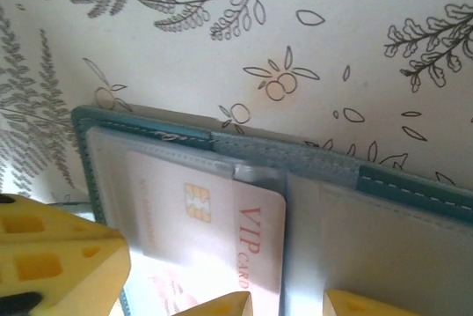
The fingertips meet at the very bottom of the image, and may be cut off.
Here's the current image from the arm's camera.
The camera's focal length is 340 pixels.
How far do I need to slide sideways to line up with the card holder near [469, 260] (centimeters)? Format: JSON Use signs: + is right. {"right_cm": 4.0}
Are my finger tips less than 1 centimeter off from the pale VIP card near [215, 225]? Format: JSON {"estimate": false}
